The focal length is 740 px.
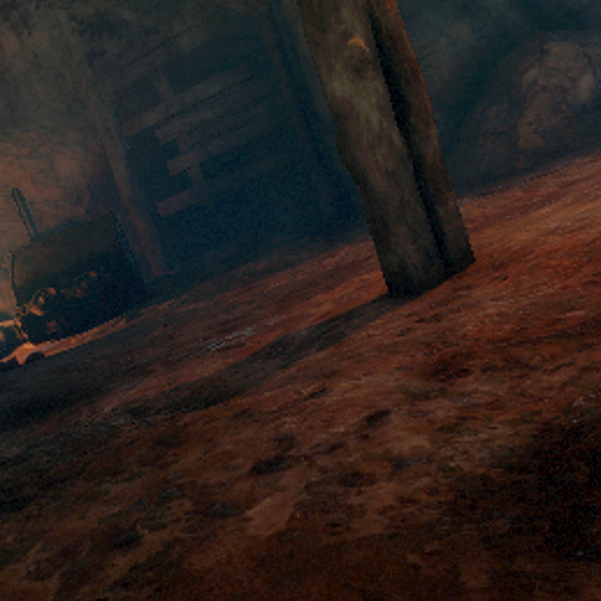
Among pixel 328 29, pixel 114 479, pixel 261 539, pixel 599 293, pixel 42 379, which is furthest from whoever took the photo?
pixel 42 379

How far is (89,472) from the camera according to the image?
2694mm

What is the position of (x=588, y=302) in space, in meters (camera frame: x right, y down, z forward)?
(1.09, 0.02, 3.16)

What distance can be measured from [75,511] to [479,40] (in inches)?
395

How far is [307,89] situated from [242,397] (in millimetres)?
7248

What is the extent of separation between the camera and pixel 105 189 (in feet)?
41.3

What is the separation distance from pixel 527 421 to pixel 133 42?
1023 centimetres

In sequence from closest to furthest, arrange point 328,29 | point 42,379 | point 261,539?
point 261,539 → point 328,29 → point 42,379

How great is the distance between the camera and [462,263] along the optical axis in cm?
466

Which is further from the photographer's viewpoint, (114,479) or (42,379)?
(42,379)

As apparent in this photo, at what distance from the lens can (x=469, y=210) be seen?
681 cm

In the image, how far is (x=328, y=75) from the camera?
4.34 meters

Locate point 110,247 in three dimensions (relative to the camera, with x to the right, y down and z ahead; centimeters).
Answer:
(-239, -66, 896)

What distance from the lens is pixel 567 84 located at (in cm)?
911

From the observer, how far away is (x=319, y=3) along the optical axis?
4.25 meters

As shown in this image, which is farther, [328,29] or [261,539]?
[328,29]

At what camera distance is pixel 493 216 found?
617 cm

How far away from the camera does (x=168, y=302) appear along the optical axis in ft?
26.9

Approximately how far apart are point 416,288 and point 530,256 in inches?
24.1

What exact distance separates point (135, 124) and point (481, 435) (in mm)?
10183

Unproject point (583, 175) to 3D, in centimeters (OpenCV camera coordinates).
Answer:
(223, -100, 664)

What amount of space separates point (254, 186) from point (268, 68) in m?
1.90
